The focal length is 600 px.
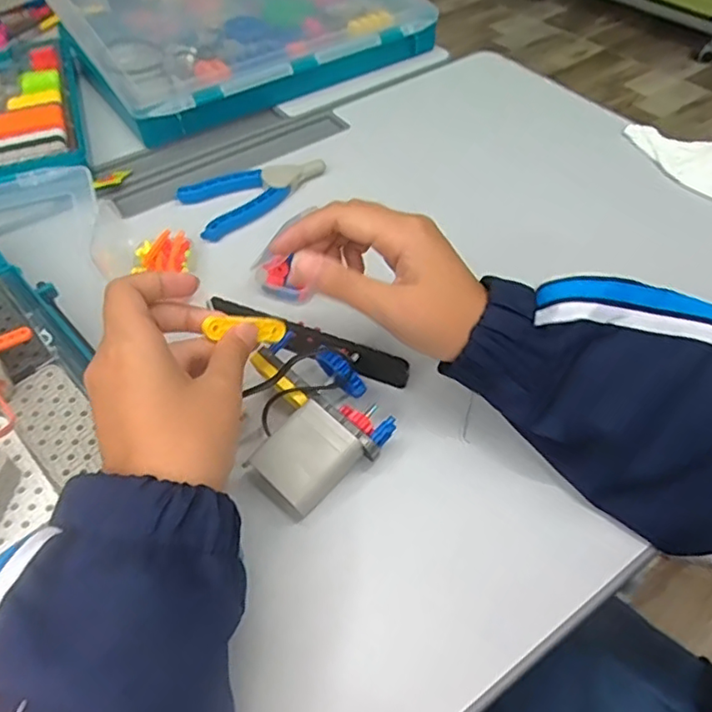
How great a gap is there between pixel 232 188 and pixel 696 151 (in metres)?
0.41

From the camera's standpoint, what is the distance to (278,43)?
2.094 feet

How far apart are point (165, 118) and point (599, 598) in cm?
52.6

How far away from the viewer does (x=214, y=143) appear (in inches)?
23.53

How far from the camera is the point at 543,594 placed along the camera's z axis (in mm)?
326

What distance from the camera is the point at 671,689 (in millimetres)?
410

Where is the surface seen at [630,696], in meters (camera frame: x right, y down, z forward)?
(0.187, 0.232, 0.411)

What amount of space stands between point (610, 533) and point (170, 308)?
272 mm

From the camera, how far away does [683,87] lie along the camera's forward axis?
184.3 cm

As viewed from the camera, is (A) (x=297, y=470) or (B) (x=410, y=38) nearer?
(A) (x=297, y=470)

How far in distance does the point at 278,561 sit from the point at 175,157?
0.42 m

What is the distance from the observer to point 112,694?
205 mm

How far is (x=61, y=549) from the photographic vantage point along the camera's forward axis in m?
0.23

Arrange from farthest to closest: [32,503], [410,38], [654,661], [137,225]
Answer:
[410,38] → [137,225] → [654,661] → [32,503]

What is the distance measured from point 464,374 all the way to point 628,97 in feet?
5.98

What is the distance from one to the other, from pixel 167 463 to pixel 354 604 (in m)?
0.14

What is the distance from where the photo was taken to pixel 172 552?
0.23 meters

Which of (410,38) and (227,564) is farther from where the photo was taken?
(410,38)

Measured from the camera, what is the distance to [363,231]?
0.32 metres

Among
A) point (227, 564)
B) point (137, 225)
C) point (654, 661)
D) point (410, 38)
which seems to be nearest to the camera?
point (227, 564)

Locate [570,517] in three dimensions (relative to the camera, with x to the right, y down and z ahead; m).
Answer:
(0.123, 0.092, 0.345)

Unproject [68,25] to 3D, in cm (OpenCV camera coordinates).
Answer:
(-30.0, -34.6, 63.1)

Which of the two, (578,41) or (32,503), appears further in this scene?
(578,41)
